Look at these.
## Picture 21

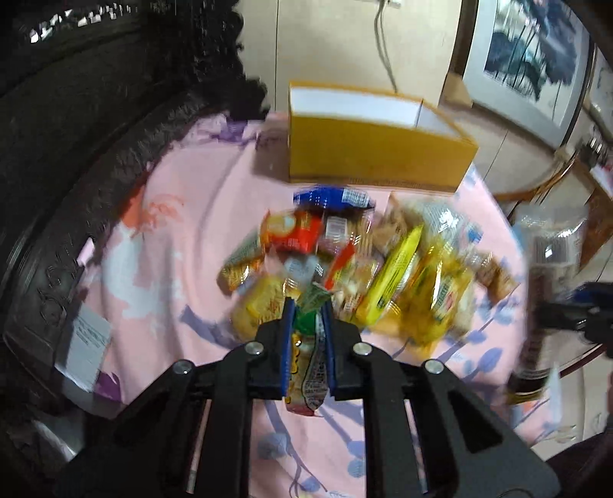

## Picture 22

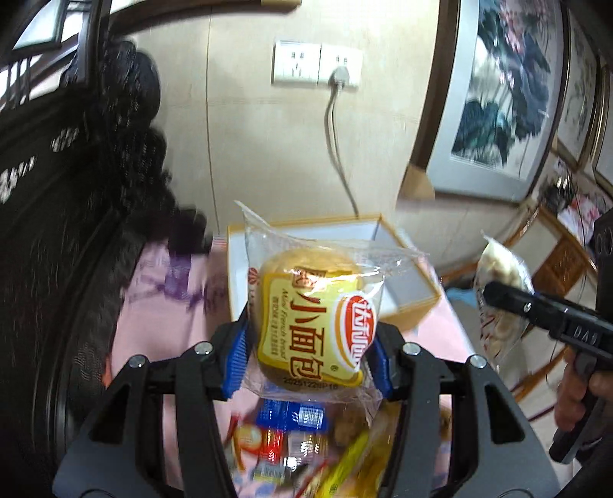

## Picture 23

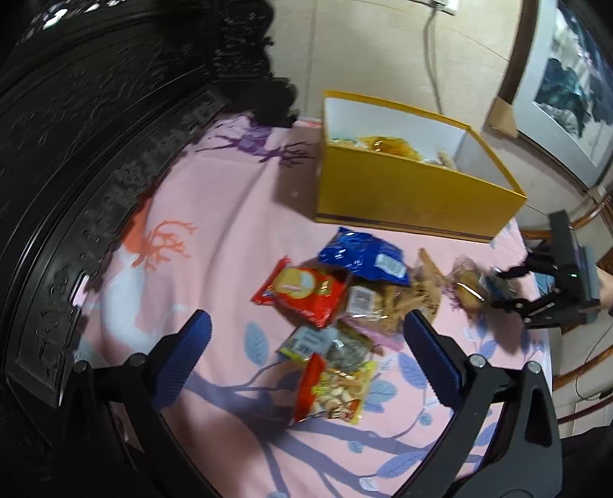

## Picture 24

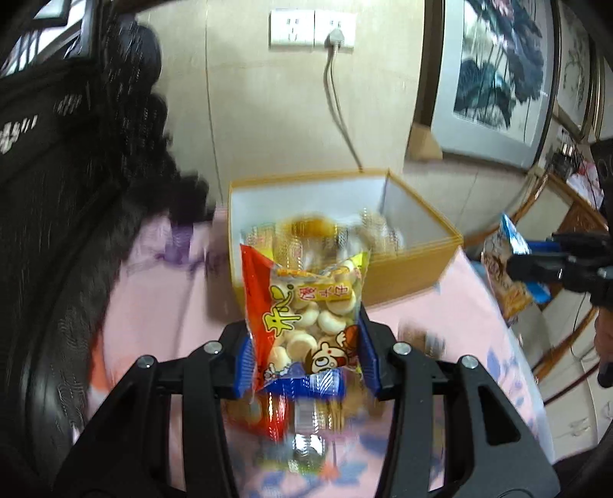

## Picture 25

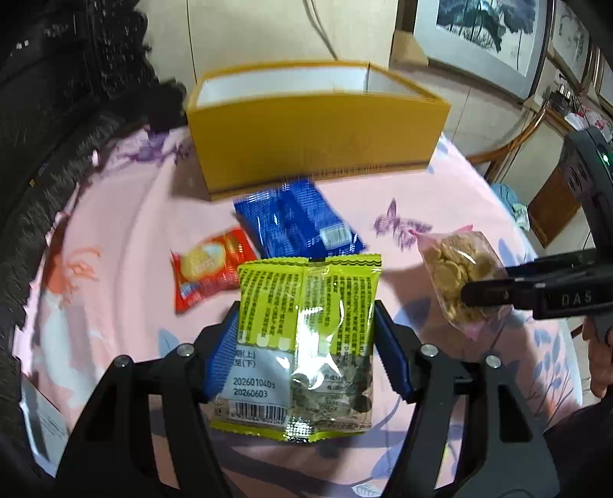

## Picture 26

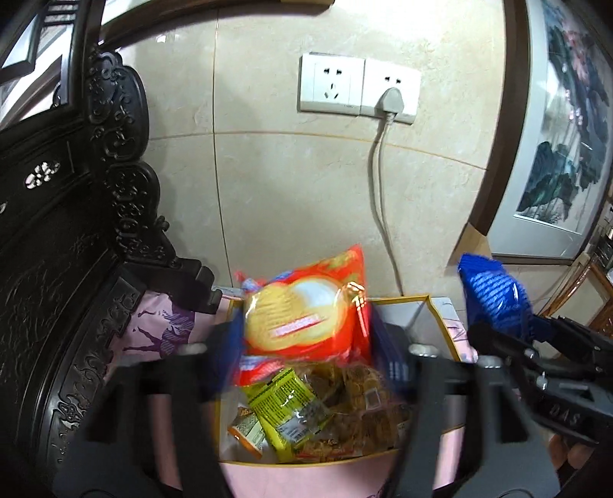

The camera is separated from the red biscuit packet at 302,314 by 9.6 cm.
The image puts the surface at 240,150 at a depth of 33.3 cm.
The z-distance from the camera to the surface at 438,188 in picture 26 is 35.6 cm.
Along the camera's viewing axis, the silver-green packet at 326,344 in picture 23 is 21.3 cm out.
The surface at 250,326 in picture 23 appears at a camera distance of 23.4 cm.
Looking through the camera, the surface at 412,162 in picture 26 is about 33.4 cm away.
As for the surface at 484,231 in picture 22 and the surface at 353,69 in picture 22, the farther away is the surface at 484,231 in picture 22.
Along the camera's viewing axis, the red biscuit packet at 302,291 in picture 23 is 22.9 cm out.
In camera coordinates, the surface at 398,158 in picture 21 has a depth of 33.2 cm.
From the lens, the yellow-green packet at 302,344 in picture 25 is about 9.6 cm away.
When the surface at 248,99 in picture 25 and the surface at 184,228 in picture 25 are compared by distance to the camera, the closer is the surface at 248,99 in picture 25.
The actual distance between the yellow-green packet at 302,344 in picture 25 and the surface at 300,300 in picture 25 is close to 2.1 cm.
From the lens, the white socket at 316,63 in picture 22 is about 35.2 cm away.
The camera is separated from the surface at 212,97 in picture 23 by 40.7 cm.
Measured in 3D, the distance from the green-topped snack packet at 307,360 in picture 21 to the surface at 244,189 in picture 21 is 30.6 cm.
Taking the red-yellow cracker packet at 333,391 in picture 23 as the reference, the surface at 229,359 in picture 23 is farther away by 3.1 cm.
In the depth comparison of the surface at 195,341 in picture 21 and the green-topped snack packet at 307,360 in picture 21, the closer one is the green-topped snack packet at 307,360 in picture 21.
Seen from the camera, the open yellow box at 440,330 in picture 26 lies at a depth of 30.6 cm.
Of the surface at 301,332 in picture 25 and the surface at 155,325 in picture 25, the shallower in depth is the surface at 301,332 in picture 25.
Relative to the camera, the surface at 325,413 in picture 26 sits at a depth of 26.0 cm.
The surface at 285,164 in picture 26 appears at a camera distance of 34.7 cm.
